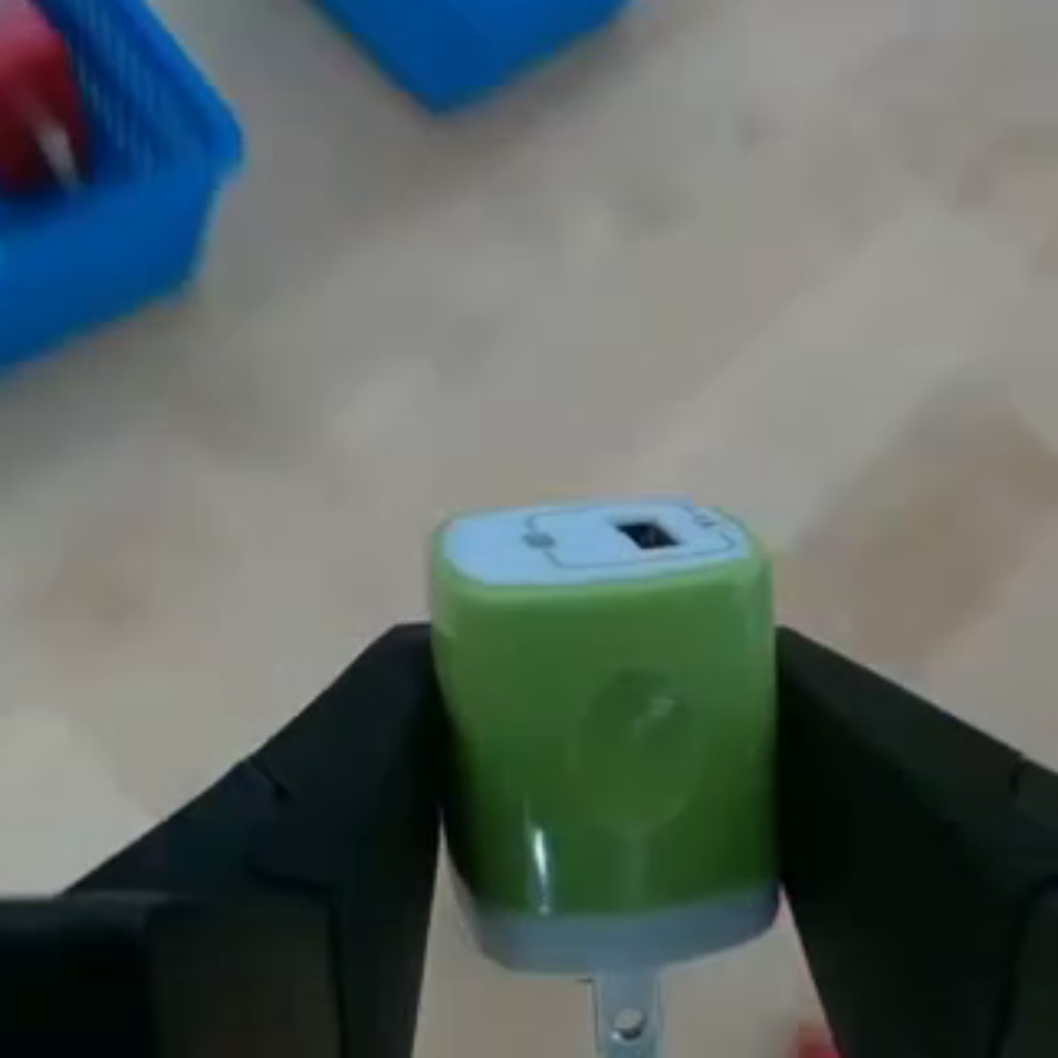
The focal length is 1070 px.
> Would you mind estimating how wide the green plug block is?
roughly 0.027 m
